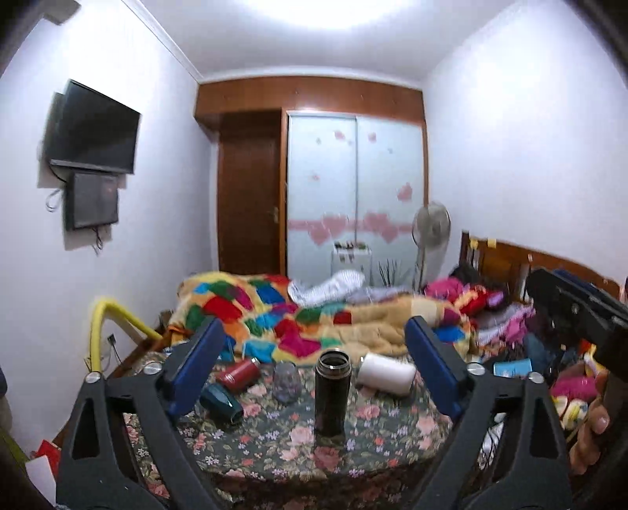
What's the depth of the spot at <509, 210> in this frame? About 1.17 meters.
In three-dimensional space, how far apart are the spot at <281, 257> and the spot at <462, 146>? About 2.05 meters.
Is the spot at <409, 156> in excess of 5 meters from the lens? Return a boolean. False
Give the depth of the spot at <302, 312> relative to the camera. About 1.12 meters.
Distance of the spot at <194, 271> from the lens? About 2.50 meters.
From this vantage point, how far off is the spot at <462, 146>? About 1.64 meters.
